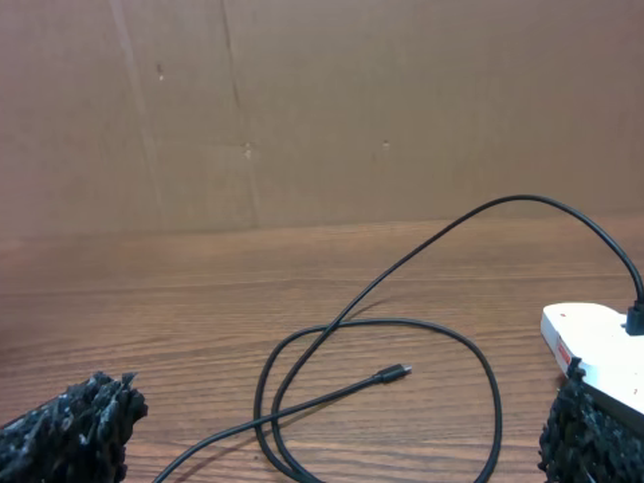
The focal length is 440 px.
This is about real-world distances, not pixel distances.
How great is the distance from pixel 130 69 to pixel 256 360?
1.421 ft

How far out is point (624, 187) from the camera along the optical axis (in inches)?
22.96

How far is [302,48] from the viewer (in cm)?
55.2

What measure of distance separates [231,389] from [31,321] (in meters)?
0.275

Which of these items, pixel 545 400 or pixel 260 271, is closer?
pixel 545 400

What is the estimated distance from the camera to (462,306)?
16.78 inches

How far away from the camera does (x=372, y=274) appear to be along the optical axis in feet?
1.645

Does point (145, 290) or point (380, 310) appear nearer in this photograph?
point (380, 310)

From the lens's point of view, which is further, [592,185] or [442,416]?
[592,185]

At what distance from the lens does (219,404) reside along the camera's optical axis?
0.347 meters

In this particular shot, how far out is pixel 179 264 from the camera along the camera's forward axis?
57.5 centimetres

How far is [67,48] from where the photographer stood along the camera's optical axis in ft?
1.912

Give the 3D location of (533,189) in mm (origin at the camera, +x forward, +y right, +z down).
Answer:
(598, 298, -73)

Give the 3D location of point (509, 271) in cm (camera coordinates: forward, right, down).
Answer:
(47.6, 20.9, 3.4)

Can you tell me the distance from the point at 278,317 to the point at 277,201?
239mm

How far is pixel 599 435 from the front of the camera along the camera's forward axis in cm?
7.6

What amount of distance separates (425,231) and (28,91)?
57.8cm
